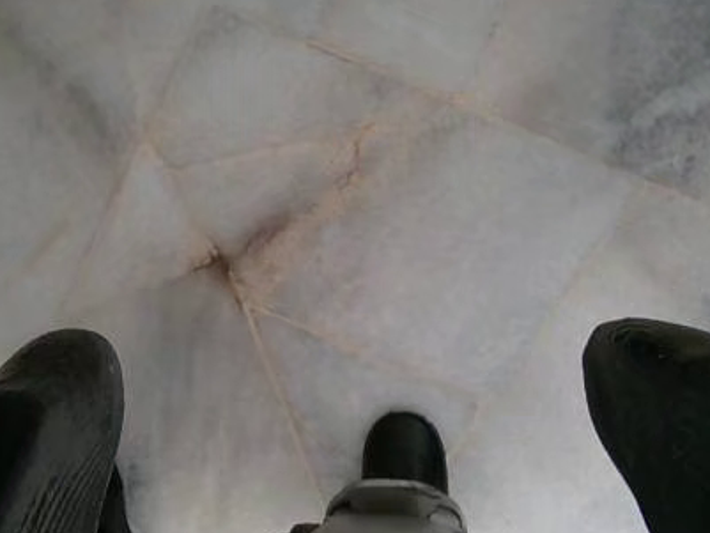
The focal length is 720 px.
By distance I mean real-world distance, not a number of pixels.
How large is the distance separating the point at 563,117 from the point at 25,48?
1.731ft

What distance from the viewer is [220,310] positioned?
653 mm

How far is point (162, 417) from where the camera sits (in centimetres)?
64.6

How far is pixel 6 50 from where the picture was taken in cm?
70.5

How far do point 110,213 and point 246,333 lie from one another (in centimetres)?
18.0

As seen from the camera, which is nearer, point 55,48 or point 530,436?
point 530,436

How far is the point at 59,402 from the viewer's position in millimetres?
73

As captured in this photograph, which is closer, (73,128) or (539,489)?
(539,489)

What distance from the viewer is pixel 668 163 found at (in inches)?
25.32

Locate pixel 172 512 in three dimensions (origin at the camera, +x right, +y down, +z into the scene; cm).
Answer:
(-16.9, 22.9, 63.5)

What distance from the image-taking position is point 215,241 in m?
0.662

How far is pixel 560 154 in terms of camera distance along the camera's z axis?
0.650 meters

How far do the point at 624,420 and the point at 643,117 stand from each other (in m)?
0.611

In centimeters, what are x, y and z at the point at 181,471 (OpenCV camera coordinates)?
(-16.1, 19.1, 63.8)

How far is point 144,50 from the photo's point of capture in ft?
2.269

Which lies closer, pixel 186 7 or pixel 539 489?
pixel 539 489

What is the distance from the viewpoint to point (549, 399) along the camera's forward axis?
2.049 feet

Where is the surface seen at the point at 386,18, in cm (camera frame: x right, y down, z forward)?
(2.8, -22.8, 67.5)

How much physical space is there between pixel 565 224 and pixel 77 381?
1.981 ft

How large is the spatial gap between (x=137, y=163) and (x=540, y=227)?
37.9 centimetres
